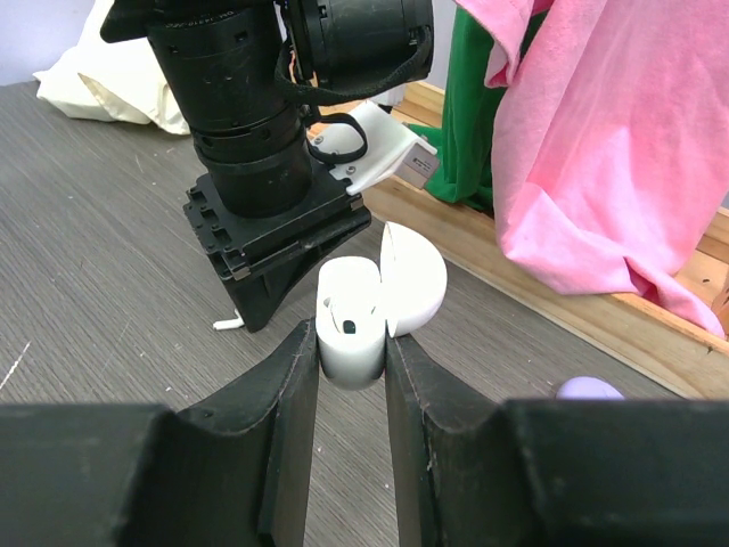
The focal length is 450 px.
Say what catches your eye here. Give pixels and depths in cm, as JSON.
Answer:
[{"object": "white charging case", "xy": [355, 294], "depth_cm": 13.5}]

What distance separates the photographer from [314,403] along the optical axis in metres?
0.131

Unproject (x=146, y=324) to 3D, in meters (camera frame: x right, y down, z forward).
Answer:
(-0.151, 0.032, 0.317)

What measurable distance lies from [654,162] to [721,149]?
1.79 inches

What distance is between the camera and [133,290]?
0.338m

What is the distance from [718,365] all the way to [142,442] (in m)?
0.382

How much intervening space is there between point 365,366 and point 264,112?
133 mm

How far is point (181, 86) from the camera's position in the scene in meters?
0.192

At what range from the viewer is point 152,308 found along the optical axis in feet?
1.076

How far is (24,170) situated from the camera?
0.426 metres

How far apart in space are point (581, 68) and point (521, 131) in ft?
0.244

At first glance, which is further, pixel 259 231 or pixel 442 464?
pixel 259 231

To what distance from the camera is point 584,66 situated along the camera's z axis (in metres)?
0.289

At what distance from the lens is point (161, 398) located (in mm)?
278

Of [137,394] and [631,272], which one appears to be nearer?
[137,394]

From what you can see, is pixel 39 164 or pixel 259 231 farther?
pixel 39 164

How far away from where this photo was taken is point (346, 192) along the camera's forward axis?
0.848 ft

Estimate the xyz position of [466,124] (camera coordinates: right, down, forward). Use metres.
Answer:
(0.079, -0.113, 0.328)
